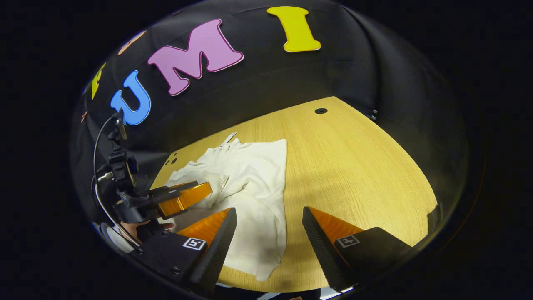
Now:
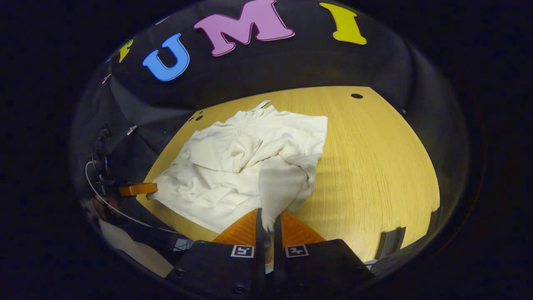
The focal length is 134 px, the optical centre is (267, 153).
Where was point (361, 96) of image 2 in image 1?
[325, 110]
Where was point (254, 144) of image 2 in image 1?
[221, 181]
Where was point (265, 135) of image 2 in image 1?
[231, 170]
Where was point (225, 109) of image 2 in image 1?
[196, 148]
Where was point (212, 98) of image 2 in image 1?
[182, 137]
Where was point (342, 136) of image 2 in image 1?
[305, 157]
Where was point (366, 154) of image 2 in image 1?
[333, 169]
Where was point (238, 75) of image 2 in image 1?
[200, 113]
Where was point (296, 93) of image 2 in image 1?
[258, 120]
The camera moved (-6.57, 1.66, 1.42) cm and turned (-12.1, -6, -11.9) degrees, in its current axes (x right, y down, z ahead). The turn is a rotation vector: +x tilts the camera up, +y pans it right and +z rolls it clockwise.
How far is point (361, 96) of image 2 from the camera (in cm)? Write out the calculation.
Same point in image 1: (325, 110)
Lens distortion: too large to triangulate
Estimated depth ≈ 44.6 cm
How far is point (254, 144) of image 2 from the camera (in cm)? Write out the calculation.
Same point in image 1: (221, 181)
Lens distortion: too large to triangulate
Estimated depth ≈ 36.0 cm
